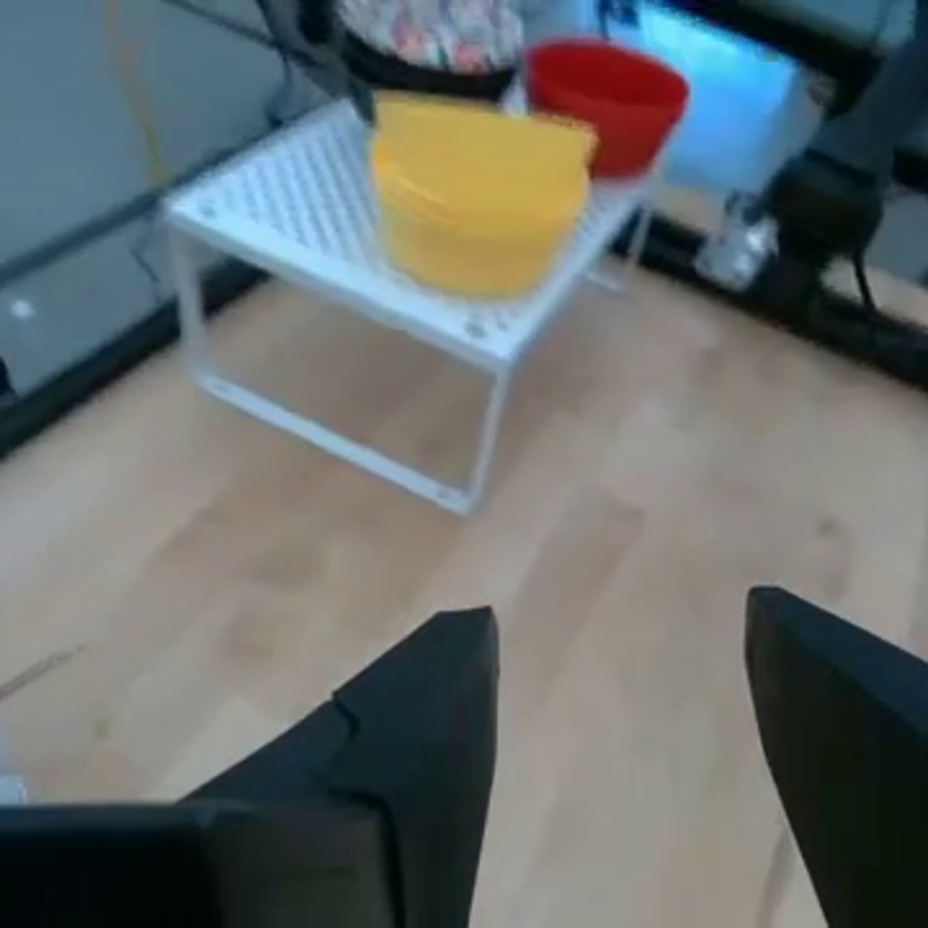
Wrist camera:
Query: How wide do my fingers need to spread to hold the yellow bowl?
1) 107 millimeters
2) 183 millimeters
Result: 1) 107 millimeters
